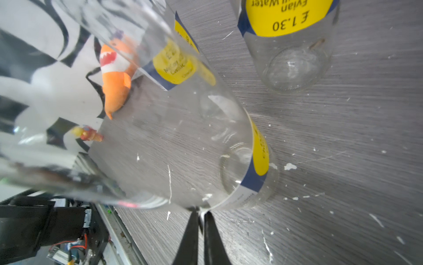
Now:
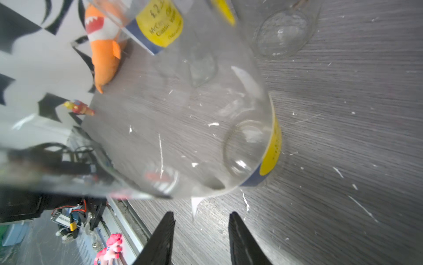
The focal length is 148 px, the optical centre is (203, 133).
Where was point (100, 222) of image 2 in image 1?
[100, 261]
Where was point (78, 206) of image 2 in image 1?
[79, 240]
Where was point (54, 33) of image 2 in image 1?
[69, 65]
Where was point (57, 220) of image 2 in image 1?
[54, 257]
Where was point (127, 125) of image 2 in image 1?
[134, 153]
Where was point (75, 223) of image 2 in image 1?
[73, 260]
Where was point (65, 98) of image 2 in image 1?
[75, 122]
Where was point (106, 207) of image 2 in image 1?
[108, 243]
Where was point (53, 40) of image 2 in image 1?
[68, 72]
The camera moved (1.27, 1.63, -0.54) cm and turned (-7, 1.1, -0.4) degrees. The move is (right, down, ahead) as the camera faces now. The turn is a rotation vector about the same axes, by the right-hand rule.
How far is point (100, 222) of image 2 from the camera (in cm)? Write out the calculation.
In image 1: (100, 261)
Lens distortion: small, but non-square pixels can throw off triangulation
Depth by eye ≈ 29.2 cm
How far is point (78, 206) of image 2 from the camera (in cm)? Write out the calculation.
In image 1: (79, 240)
Lens distortion: small, but non-square pixels can throw off triangulation
Depth by eye ≈ 31.8 cm
